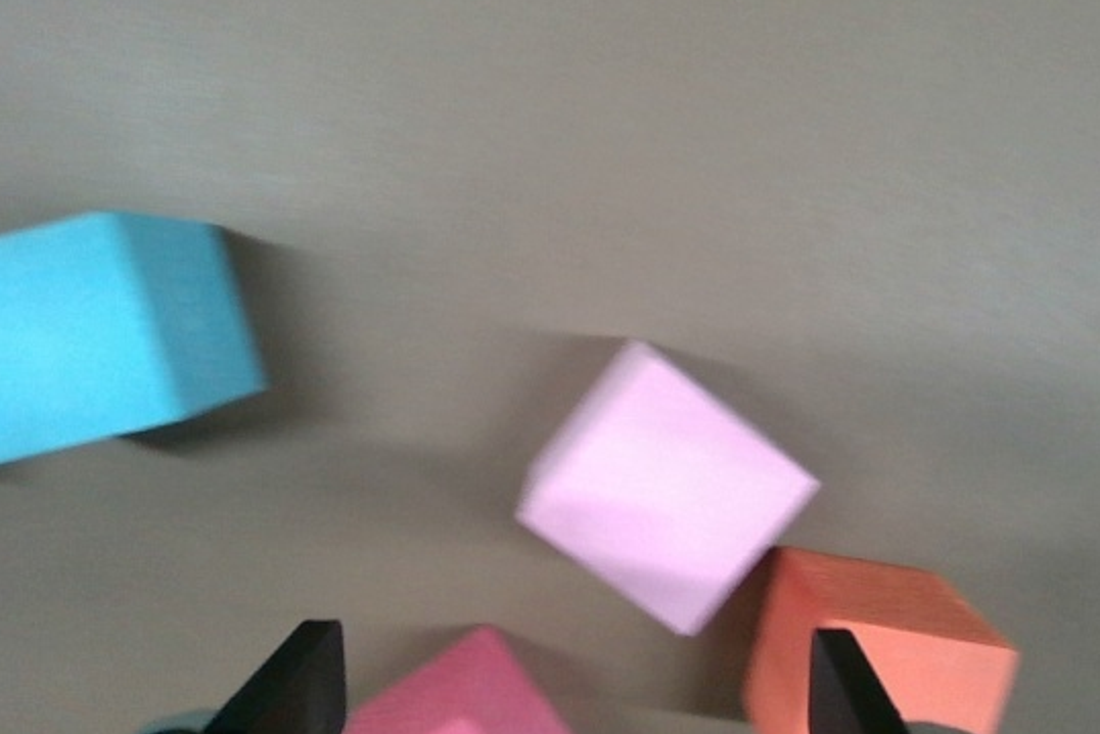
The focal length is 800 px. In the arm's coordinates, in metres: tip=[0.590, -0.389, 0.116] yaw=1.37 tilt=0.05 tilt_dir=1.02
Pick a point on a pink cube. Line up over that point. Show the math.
Pink cube: pixel (655, 487)
Spot straight below the gripper: (581, 567)
Offset right in the image ≈ 0.021 m
Offset up in the image ≈ 0.023 m
Image right, in the arm's axes = (cos(yaw), sin(yaw)) = (cos(1.37), sin(1.37)) = (0.199, 0.980)
Image up, in the arm's axes = (-sin(yaw), cos(yaw)) = (-0.980, 0.199)
Move = offset right · image right + offset up · image up = 0.021 · (0.199, 0.980) + 0.023 · (-0.980, 0.199) = (-0.018, 0.025) m
Target = tip + move = (0.590, -0.389) + (-0.018, 0.025) = (0.572, -0.364) m
Distance to move = √((-0.018)² + 0.025²) = 0.031 m
Lined up already (within 0.02 m)? 0.031 ≥ 0.02, so no
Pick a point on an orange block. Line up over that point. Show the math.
Orange block: pixel (941, 661)
Spot straight below the gripper: (581, 567)
Offset right in the image ≈ 0.106 m
Offset up in the image ≈ -0.035 m
Image right, in the arm's axes = (cos(yaw), sin(yaw)) = (cos(1.37), sin(1.37)) = (0.199, 0.980)
Image up, in the arm's axes = (-sin(yaw), cos(yaw)) = (-0.980, 0.199)
Move = offset right · image right + offset up · image up = 0.106 · (0.199, 0.980) + (-0.035) · (-0.980, 0.199) = (0.055, 0.097) m
Target = tip + move = (0.590, -0.389) + (0.055, 0.097) = (0.645, -0.292) m
Distance to move = √(0.055² + 0.097²) = 0.112 m
Lined up already (within 0.02 m)? 0.112 ≥ 0.02, so no
